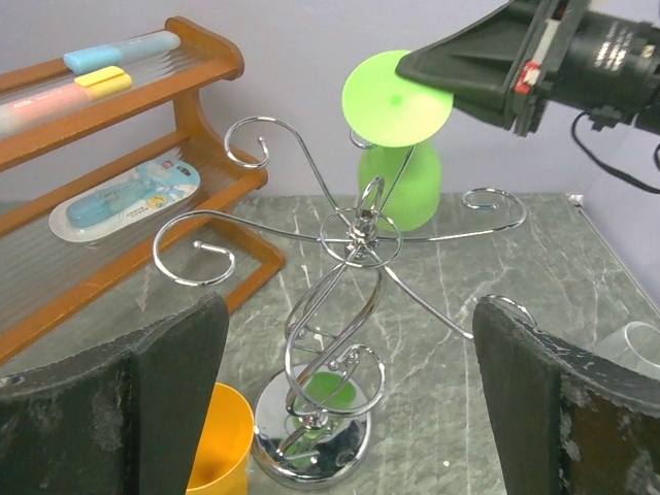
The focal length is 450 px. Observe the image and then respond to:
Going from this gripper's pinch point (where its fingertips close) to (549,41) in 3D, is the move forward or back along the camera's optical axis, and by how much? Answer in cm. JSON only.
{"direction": "forward", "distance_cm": 9.8}

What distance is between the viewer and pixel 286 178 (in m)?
0.78

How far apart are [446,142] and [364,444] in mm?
524

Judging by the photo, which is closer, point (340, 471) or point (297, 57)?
point (340, 471)

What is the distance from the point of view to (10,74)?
16.29 inches

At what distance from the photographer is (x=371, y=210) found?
0.947ft

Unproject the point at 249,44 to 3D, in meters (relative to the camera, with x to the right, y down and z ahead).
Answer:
(-0.106, -0.269, 0.602)

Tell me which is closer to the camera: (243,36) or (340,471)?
(340,471)

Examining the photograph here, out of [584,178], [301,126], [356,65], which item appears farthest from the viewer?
[584,178]

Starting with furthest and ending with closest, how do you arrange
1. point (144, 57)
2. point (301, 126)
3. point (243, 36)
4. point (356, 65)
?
1. point (301, 126)
2. point (356, 65)
3. point (243, 36)
4. point (144, 57)

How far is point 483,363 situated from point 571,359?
0.159 ft

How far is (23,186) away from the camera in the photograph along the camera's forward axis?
2.263 ft

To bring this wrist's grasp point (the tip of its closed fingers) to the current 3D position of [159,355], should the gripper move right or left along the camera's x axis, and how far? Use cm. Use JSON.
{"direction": "left", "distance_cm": 4.5}

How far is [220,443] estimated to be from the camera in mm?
425

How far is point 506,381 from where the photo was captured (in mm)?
110

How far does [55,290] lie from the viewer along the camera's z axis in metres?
0.44

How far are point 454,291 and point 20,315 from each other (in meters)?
0.55

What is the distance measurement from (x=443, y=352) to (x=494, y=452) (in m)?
0.14

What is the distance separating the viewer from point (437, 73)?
289mm

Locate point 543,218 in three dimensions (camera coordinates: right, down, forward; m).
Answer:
(0.433, -0.059, 0.864)

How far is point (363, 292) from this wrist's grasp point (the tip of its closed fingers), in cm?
52.9

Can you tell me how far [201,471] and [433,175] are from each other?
1.153 feet

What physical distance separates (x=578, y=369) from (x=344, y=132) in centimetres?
68.1

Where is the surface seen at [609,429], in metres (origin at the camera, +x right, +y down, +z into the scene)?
(0.042, 0.027, 0.063)

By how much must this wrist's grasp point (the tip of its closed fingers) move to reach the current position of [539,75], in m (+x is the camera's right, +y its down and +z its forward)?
(0.114, -0.117, 0.096)

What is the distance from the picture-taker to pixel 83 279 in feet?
1.48

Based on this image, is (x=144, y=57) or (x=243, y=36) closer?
(x=144, y=57)
